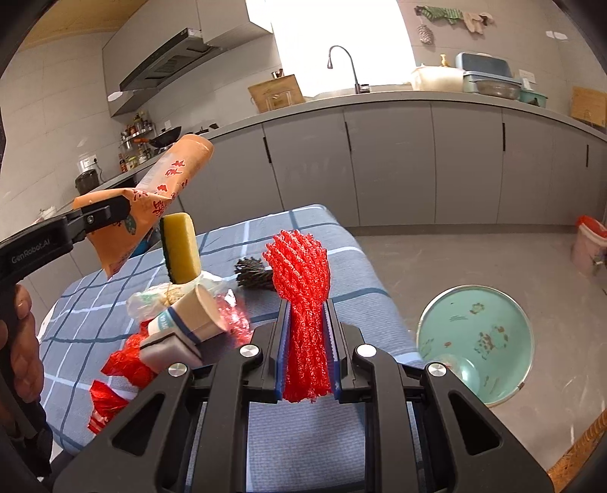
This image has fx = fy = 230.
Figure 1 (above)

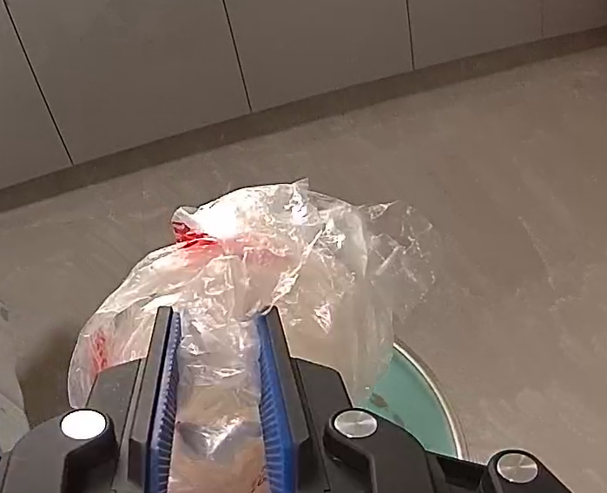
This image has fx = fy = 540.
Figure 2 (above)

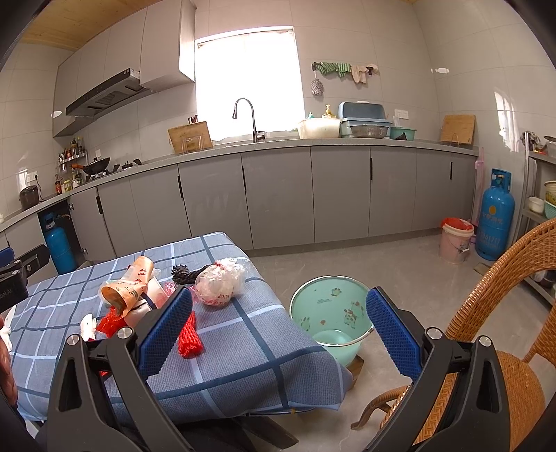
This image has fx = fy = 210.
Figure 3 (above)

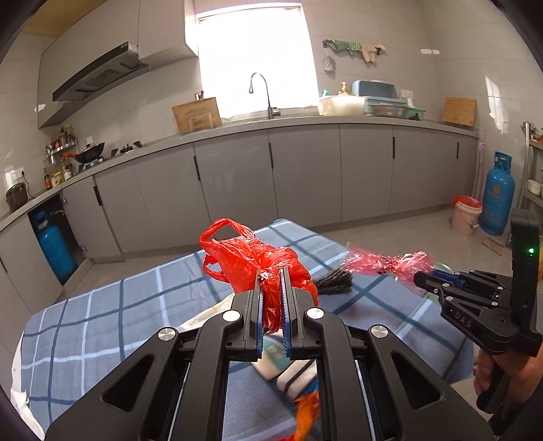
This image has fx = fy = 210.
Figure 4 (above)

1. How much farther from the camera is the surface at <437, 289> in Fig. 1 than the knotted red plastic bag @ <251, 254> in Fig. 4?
715 mm.
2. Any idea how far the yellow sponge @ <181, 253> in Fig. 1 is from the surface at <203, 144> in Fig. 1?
115 mm.
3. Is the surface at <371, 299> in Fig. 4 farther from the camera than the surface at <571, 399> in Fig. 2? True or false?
False.
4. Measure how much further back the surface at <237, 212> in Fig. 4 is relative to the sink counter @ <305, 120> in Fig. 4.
225 mm.
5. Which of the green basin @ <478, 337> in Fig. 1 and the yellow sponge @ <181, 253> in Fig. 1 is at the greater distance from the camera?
The green basin.
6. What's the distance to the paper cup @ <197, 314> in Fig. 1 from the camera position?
223 mm.
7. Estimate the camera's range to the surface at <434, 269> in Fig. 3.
1109 mm.
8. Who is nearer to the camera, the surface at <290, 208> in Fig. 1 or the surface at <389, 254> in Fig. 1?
The surface at <389, 254> in Fig. 1.
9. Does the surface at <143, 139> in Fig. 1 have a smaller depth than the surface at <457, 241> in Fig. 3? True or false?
False.
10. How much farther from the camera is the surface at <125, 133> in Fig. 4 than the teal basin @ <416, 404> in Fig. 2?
1162 mm.
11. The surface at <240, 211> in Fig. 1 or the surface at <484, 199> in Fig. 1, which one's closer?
The surface at <484, 199> in Fig. 1.
